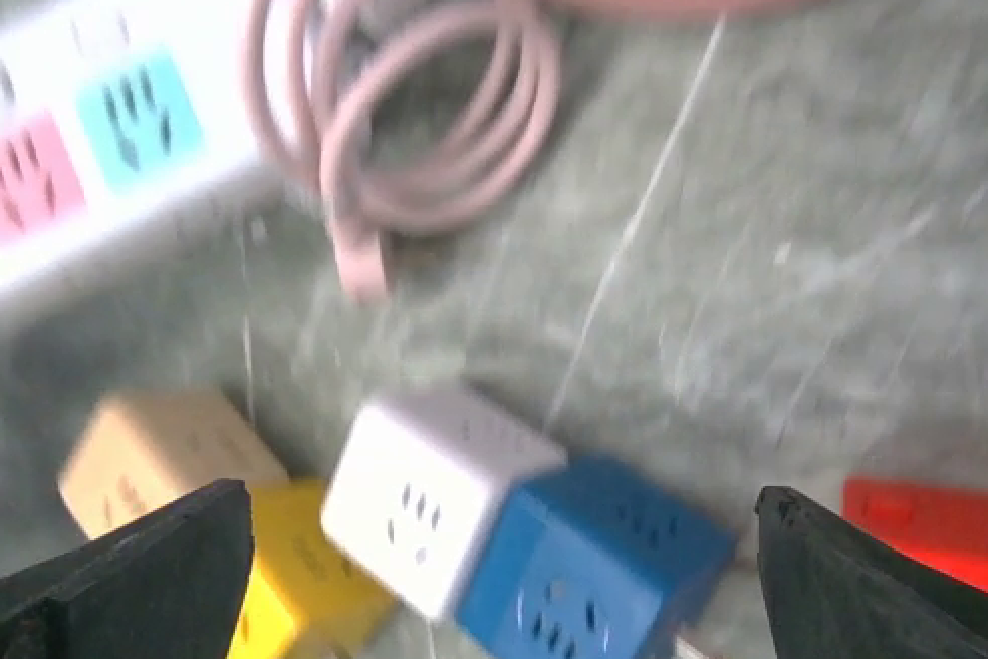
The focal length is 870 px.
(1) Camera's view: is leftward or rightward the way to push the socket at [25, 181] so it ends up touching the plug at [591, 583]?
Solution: rightward
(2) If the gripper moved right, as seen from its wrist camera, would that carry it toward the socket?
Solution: no
